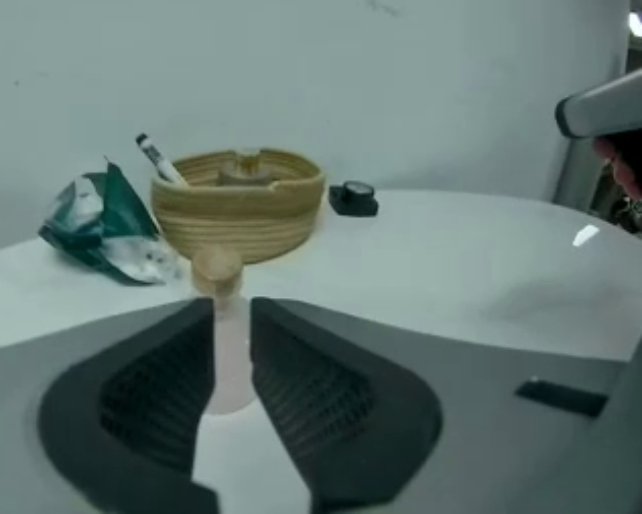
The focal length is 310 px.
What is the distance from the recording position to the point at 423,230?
482 mm

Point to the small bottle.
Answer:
(224, 344)

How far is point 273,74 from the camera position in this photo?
1.212 ft

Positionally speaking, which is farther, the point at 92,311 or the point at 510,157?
the point at 510,157

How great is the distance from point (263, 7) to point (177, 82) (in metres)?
0.157

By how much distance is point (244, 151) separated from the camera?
33.4 cm

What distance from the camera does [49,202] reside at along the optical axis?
312 millimetres

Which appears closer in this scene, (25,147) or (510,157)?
(25,147)

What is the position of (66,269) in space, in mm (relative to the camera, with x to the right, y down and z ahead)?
(-260, 32, 261)

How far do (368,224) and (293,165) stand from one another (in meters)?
0.143

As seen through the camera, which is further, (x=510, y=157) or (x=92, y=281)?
(x=510, y=157)

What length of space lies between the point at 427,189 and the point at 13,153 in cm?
71.3

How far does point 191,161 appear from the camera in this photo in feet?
1.172

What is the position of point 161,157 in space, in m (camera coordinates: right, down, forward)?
(-0.173, -0.103, 0.292)

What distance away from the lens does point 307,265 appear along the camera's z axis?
1.210ft

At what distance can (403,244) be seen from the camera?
44.0 centimetres

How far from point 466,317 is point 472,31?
0.550 metres

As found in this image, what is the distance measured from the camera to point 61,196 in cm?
24.2
